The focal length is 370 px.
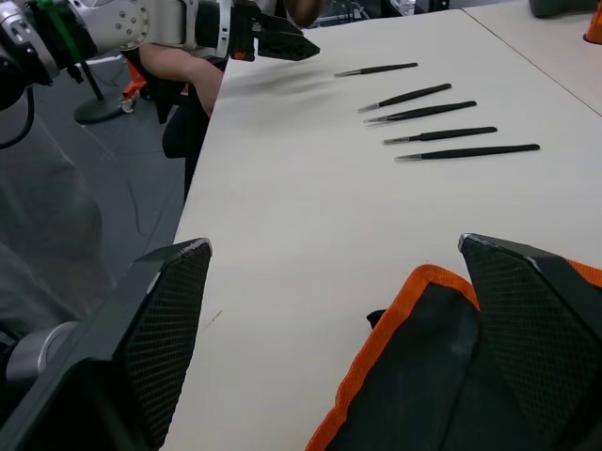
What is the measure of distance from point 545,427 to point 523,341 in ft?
0.051

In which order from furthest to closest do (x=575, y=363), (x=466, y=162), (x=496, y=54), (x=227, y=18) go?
(x=496, y=54) → (x=227, y=18) → (x=466, y=162) → (x=575, y=363)

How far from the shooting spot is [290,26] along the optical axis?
42.9 centimetres

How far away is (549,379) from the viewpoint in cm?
6.7

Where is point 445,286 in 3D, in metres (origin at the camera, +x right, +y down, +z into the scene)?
(0.083, 0.037, 0.213)

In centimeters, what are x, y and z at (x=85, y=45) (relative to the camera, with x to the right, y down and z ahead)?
(-21.3, -17.3, 35.6)

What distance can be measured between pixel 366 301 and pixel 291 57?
33.9cm

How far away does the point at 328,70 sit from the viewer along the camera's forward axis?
1.653 feet

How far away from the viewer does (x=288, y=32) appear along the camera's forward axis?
425mm

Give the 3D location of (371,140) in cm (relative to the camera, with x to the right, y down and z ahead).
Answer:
(6.8, -8.1, 36.5)

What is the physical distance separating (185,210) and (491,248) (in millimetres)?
282

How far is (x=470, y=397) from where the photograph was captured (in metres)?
0.178

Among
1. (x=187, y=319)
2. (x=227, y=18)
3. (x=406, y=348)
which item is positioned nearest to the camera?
(x=187, y=319)

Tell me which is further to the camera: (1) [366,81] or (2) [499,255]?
(1) [366,81]

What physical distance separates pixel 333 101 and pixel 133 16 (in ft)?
0.749

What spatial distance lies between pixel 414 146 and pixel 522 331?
0.974ft

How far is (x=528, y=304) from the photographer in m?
0.072

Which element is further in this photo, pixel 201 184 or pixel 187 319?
pixel 201 184

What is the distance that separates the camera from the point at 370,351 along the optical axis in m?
0.190

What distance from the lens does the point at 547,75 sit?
420mm

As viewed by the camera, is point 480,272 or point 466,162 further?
point 466,162

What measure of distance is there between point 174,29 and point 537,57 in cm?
43.9

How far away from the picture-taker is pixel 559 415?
65 millimetres
